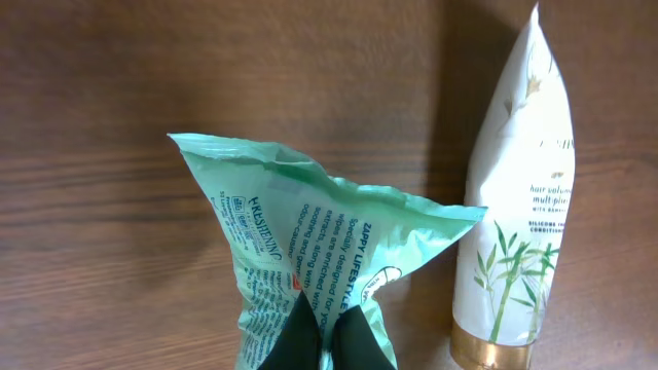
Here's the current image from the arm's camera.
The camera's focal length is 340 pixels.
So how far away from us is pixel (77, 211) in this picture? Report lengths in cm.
Maybe 15.0 cm.
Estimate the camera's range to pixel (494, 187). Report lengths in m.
The camera is 0.193 m from pixel (494, 187).
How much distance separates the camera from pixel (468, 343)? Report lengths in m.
I'd estimate 0.206 m.
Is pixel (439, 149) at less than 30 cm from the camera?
yes
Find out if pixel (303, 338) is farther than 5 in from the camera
no
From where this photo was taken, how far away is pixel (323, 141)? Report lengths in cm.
Depth: 18.5 cm.
